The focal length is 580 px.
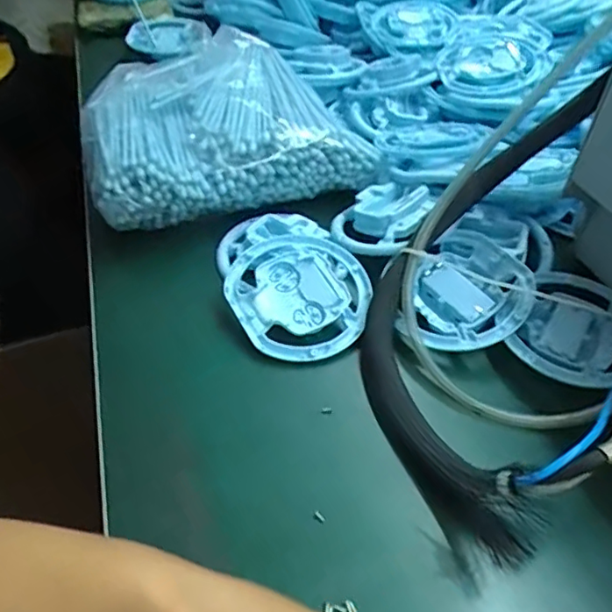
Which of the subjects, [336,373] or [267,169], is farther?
[267,169]

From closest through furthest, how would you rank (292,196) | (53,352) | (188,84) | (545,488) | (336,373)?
(545,488)
(336,373)
(292,196)
(188,84)
(53,352)

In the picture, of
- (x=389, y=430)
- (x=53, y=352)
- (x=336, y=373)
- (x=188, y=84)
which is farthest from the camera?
(x=53, y=352)

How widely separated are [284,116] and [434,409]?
29.8 centimetres

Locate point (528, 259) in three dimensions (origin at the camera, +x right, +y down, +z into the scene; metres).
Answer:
(0.177, -0.036, 0.464)

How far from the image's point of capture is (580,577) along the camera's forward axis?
0.998ft

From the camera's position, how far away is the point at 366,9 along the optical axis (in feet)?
2.519

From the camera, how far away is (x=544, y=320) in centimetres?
42.7

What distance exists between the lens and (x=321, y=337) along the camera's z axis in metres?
0.408

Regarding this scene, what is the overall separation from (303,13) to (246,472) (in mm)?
658

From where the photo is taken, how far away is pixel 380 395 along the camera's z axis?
37.6 centimetres

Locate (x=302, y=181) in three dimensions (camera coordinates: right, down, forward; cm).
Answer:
(-0.3, -10.6, 49.6)

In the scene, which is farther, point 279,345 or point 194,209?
point 194,209

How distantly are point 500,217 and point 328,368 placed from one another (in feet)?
0.651

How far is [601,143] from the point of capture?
0.375 metres

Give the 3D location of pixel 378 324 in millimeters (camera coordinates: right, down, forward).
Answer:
(51, 13, 410)

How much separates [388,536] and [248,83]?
0.440 metres

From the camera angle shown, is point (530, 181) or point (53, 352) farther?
point (53, 352)

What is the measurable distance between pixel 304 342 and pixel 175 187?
0.538 feet

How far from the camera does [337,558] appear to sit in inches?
12.18

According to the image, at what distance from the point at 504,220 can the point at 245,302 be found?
221mm

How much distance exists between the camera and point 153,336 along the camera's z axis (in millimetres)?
444

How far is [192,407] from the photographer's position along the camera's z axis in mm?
378
